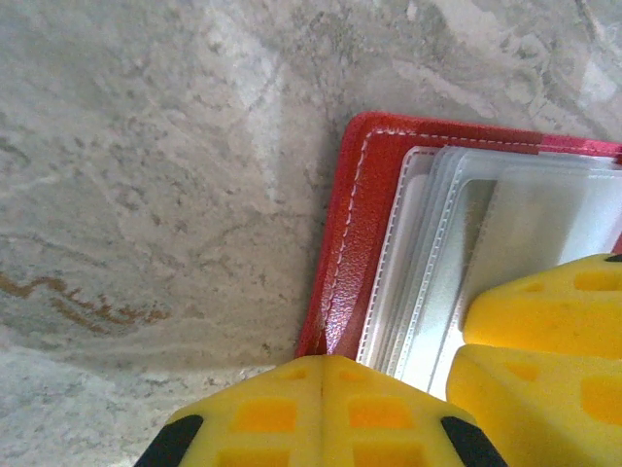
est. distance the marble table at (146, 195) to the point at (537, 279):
9.0cm.
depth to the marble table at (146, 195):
6.2cm.
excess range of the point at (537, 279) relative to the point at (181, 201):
2.9cm.
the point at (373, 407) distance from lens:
6.9cm.
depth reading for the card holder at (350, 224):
7.8cm.
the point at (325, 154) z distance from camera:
7.4cm.
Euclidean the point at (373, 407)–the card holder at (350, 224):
3.5cm.
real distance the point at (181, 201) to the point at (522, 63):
8.3cm.
